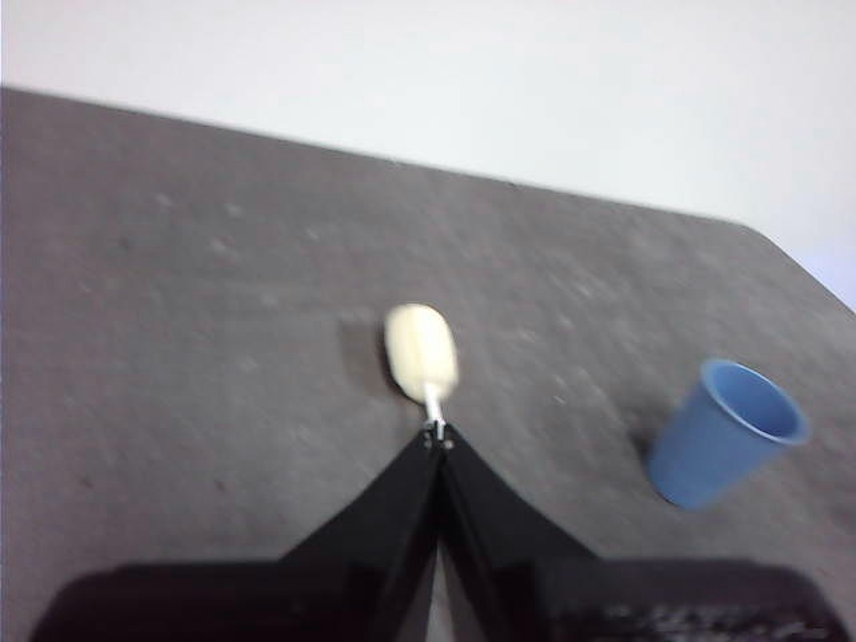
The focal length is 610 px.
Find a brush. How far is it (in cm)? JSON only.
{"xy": [421, 351], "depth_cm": 44.2}
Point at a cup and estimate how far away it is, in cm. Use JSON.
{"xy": [725, 431], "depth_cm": 43.5}
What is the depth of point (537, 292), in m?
0.690
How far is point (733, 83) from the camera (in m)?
0.915
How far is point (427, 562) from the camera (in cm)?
11.4
